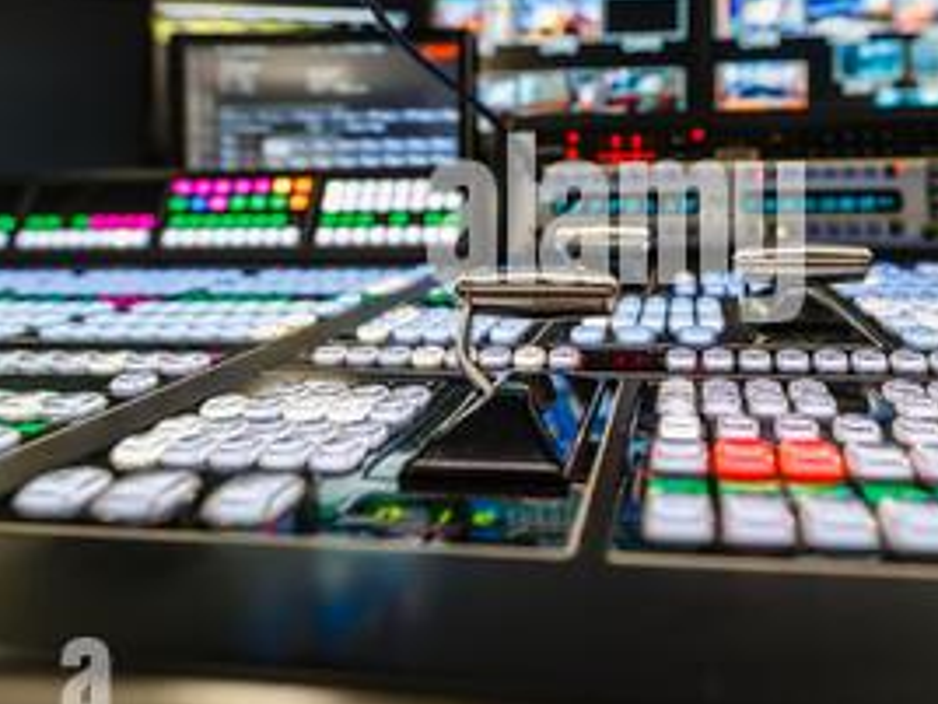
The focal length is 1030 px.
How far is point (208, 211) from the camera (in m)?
0.845
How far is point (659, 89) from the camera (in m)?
1.546
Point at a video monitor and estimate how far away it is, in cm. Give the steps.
Pixel: (316, 103)
Endpoints: (180, 99), (456, 103)
Size in pixels = sqrt((456 - 180)^2 + (103 - 99)^2) = 276 px
Real size: about 29.3 cm
Depth = focal length * real size / size in pixels = 1030 * 29.3 / 276 = 109.3 cm
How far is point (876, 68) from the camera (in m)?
1.501
